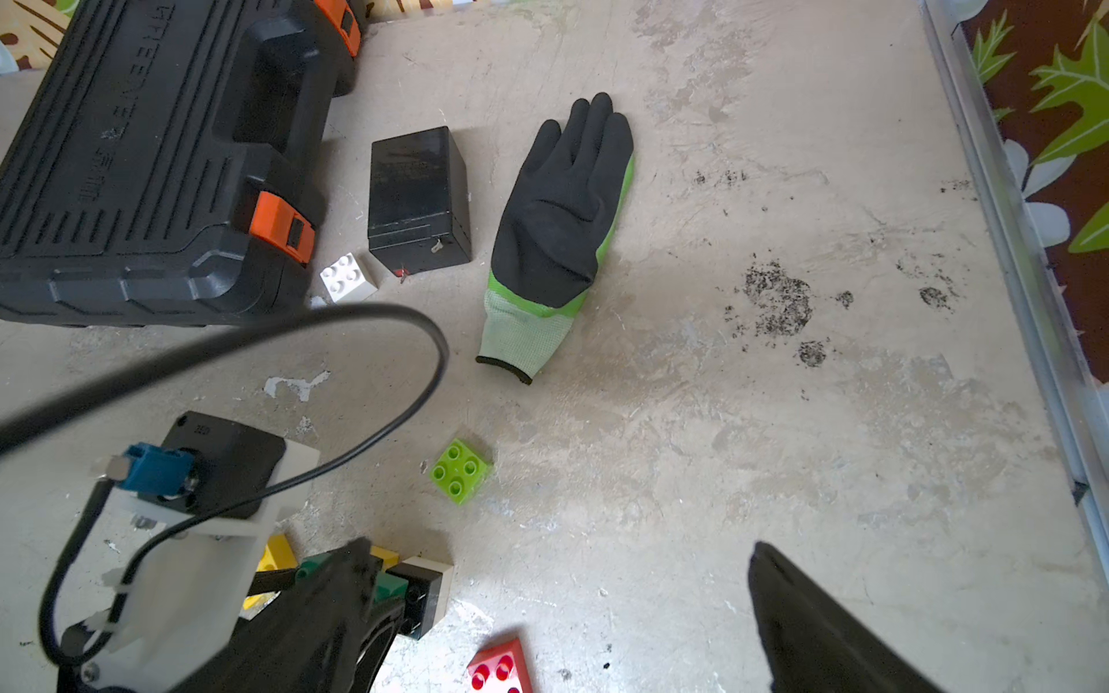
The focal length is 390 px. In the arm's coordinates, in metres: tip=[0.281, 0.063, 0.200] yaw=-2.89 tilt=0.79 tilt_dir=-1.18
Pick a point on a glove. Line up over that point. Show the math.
Glove: at (579, 164)
Where the gripper would land: (591, 512)
Offset right in the image ≈ -0.002 m
Offset up in the image ≈ 0.258 m
Image right, in the arm's axes = (cos(yaw), sin(yaw)) = (cos(-2.89), sin(-2.89)) = (-0.969, -0.249)
Image up, in the arm's axes = (-sin(yaw), cos(yaw)) = (0.249, -0.969)
Move = offset right × image right + offset up × image up = -0.002 × (-0.969, -0.249) + 0.258 × (0.249, -0.969) = (0.066, -0.250) m
Goal = tip + move = (0.281, 0.063) + (0.066, -0.250) = (0.347, -0.187) m
Length of the move = √(0.066² + (-0.250)²) = 0.259 m
Lined up before the move (within 0.02 m)? 0.259 ≥ 0.02, so no
